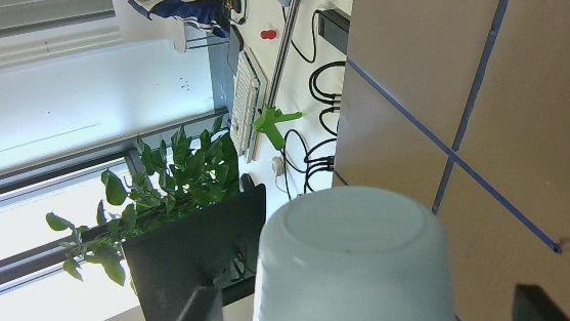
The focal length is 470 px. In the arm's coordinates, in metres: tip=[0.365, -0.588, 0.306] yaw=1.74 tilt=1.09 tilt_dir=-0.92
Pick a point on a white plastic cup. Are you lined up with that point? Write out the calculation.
White plastic cup: at (353, 294)
Spot straight below the gripper: (365, 300)
Gap right in the picture ≈ 0.013 m (as if seen from straight overhead; perspective puts the point's pixel left of the landing spot)
Gap up in the picture ≈ 0.024 m
Picture right, in the arm's axes = (cos(yaw), sin(yaw)) = (cos(1.74), sin(1.74)) = (-0.168, 0.986)
Picture up, in the arm's axes = (-sin(yaw), cos(yaw)) = (-0.986, -0.168)
Move = gap right * picture right + gap up * picture up = 0.013 * (-0.168, 0.986) + 0.024 * (-0.986, -0.168) = (-0.026, 0.009) m
Target = tip + move = (0.365, -0.588) + (-0.026, 0.009) = (0.339, -0.579) m
Length of the move = sqrt((-0.026)^2 + 0.009^2) = 0.028 m
Lined up (within 0.02 m)? 0.028 >= 0.02, so no
